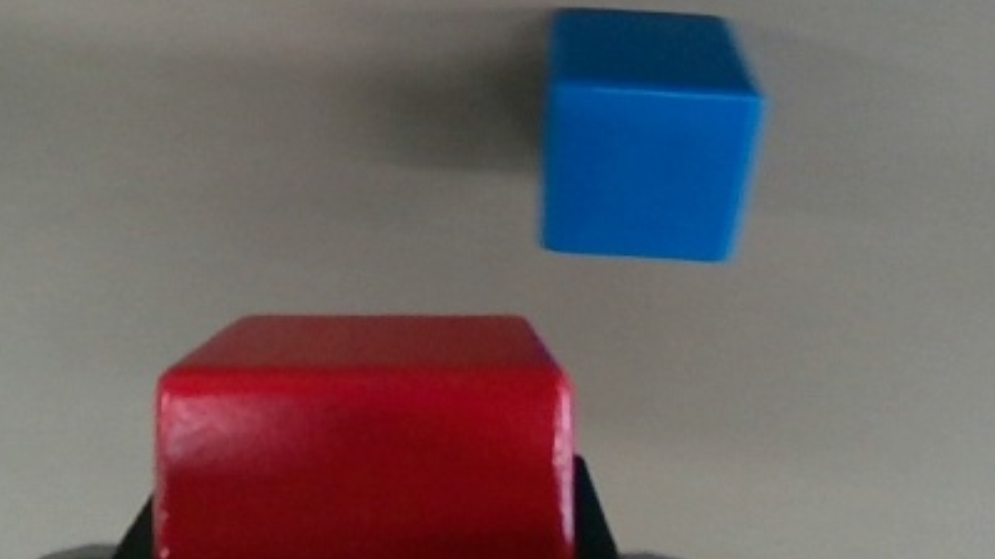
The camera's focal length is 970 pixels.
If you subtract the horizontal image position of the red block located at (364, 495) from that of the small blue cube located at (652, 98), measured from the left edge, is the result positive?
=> Yes
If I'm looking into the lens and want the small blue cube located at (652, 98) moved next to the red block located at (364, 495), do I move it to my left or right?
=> Right
